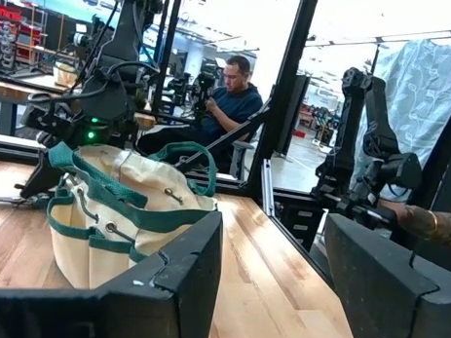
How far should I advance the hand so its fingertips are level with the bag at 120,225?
0.129 m
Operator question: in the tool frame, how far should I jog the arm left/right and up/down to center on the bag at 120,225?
0.112 m left, 0.067 m down
